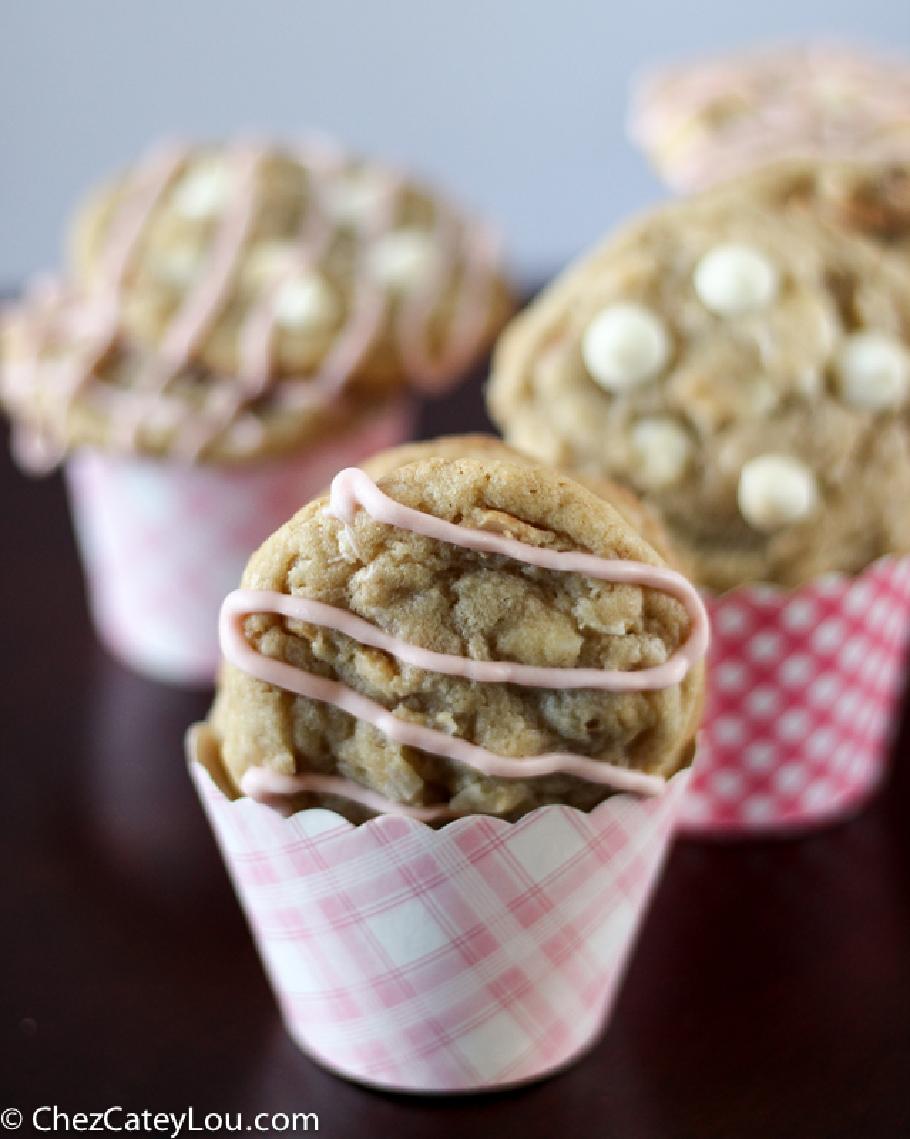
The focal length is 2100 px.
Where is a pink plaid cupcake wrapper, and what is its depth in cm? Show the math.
Position in the image: (445, 930)
Edge pixels: (252, 926), (633, 938)
Span in pixels = √((633 - 252)² + (938 - 926)²) = 381 px
Actual span ≈ 4.9 cm
Depth = focal length × actual span / span in pixels = 2100 × 4.9 / 381 = 27.0 cm
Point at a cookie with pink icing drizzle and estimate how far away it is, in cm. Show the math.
Position in the image: (459, 649)
Edge pixels: (228, 658), (707, 637)
Span in pixels = √((707 - 228)² + (658 - 637)²) = 479 px
Actual span ≈ 5.9 cm
Depth = focal length × actual span / span in pixels = 2100 × 5.9 / 479 = 25.9 cm
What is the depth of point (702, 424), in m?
0.32
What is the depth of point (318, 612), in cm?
25.3
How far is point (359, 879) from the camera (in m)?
0.27
